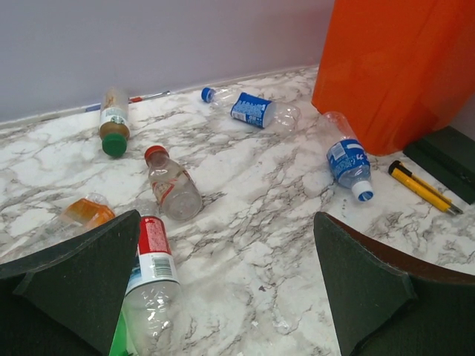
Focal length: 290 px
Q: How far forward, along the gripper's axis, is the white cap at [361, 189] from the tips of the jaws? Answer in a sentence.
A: Depth-wise, along the approach, the white cap at [361, 189] lies in front of the fingers by 0.212 m.
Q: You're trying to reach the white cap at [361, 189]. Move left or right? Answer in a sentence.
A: The side of the gripper that the white cap at [361, 189] is on is the right.
